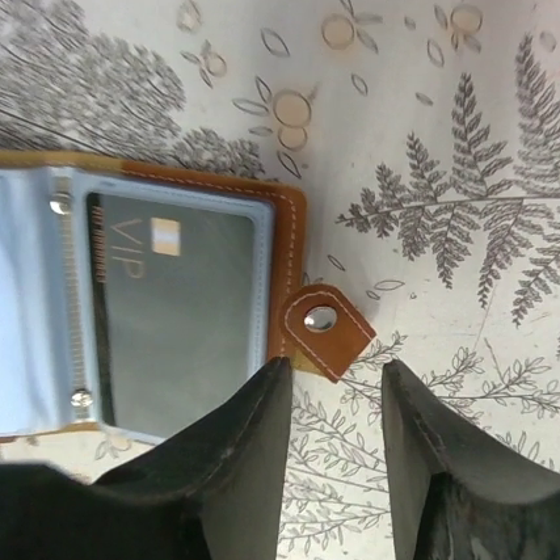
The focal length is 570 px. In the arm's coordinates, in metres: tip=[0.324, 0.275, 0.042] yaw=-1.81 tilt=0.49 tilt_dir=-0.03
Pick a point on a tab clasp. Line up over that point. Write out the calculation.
Tab clasp: pixel (321, 325)
Where the gripper would land: (348, 320)
Gap right in the image ≈ -0.008 m
Gap up in the image ≈ -0.002 m
Image right, in the arm's axes = (cos(yaw), sin(yaw)) = (cos(-1.81), sin(-1.81)) = (-0.237, -0.972)
Image up, in the arm's axes = (-sin(yaw), cos(yaw)) = (0.972, -0.237)
Move = gap right × image right + gap up × image up = -0.008 × (-0.237, -0.972) + (-0.002) × (0.972, -0.237) = (0.000, 0.008) m
Target = tip + move = (0.324, 0.275) + (0.000, 0.008) = (0.324, 0.283) m
Length of the move = √(0.000² + 0.008²) = 0.008 m
Lined up before the move (within 0.02 m)? 0.008 < 0.02, so yes
